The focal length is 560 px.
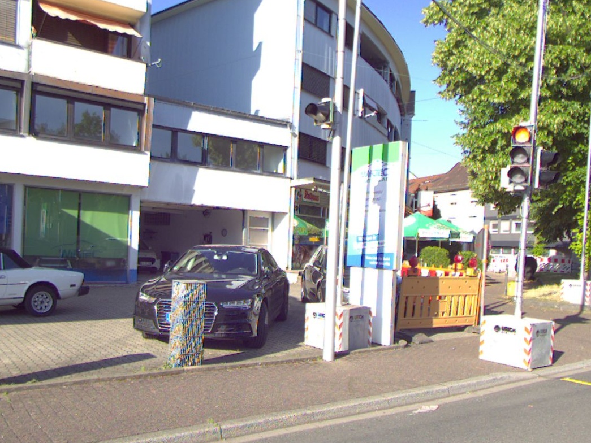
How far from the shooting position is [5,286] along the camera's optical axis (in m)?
9.55

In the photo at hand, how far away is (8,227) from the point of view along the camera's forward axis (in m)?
15.2

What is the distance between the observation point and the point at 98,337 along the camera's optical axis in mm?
7771

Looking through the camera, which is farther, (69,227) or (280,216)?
(280,216)

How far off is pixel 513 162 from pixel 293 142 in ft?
46.6

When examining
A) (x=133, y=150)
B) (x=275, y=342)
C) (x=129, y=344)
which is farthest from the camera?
(x=133, y=150)

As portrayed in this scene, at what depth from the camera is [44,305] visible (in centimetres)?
1000

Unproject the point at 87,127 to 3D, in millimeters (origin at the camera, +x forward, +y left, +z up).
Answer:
(21426, 8209, 3579)

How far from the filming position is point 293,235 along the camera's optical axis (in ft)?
73.4

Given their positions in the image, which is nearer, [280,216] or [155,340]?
[155,340]

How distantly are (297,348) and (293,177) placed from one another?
14.3m

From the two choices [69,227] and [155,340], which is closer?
[155,340]

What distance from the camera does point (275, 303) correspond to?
10.3 meters

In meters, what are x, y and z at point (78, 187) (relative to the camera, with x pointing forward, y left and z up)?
(16.72, 6.75, 1.03)

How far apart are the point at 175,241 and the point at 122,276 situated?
801 cm

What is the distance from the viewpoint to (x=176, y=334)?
6.30 meters

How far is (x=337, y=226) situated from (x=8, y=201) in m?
11.3

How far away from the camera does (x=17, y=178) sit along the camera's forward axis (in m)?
15.5

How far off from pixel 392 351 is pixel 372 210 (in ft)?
7.19

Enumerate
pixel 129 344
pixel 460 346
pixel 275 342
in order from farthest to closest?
1. pixel 460 346
2. pixel 275 342
3. pixel 129 344

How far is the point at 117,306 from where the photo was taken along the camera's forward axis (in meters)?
11.2

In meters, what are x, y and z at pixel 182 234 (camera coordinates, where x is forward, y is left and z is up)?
(25.21, 5.20, -0.57)

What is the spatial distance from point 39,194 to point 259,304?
10.7 meters
